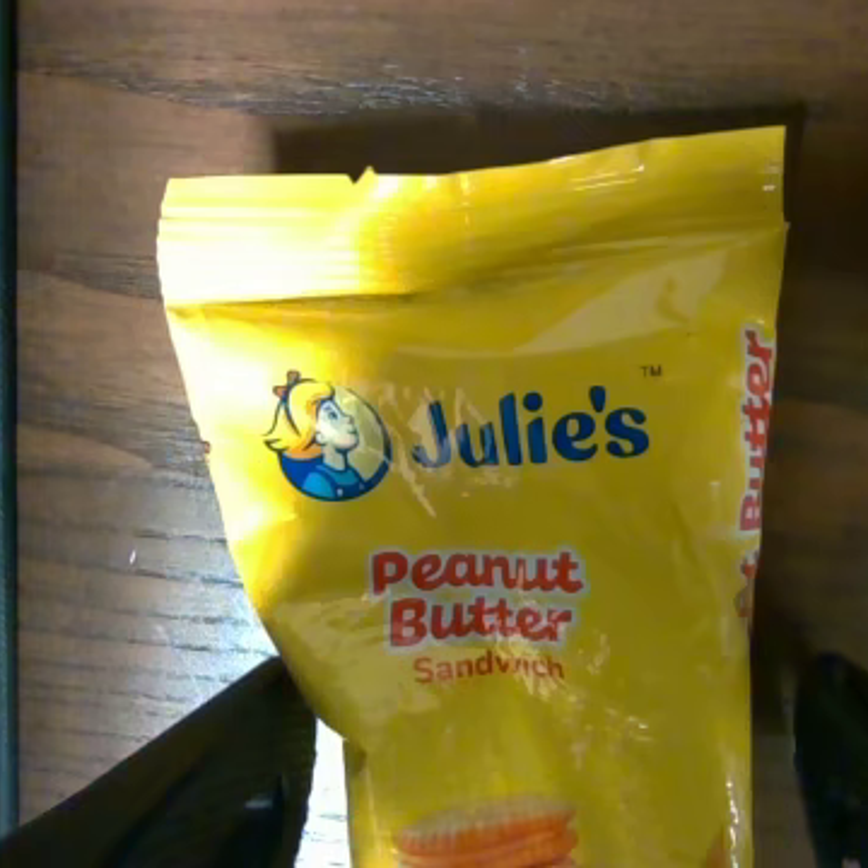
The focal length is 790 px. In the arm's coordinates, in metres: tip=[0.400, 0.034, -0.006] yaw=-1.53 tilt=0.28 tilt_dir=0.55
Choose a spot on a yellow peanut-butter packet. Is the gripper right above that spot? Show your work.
Yellow peanut-butter packet: pixel (473, 341)
Where the gripper would land: (543, 718)
Gap right in the image ≈ -0.005 m
Gap up in the image ≈ 0.046 m
Image right, in the arm's axes = (cos(yaw), sin(yaw)) = (cos(-1.53), sin(-1.53)) = (0.041, -0.999)
Image up, in the arm's axes = (-sin(yaw), cos(yaw)) = (0.999, 0.041)
Move = gap right × image right + gap up × image up = -0.005 × (0.041, -0.999) + 0.046 × (0.999, 0.041) = (0.046, 0.007) m
Goal = tip + move = (0.400, 0.034) + (0.046, 0.007) = (0.446, 0.041) m
Distance to move = √(0.046² + 0.007²) = 0.047 m
Lined up (within 0.02 m)? 0.047 ≥ 0.02, so no
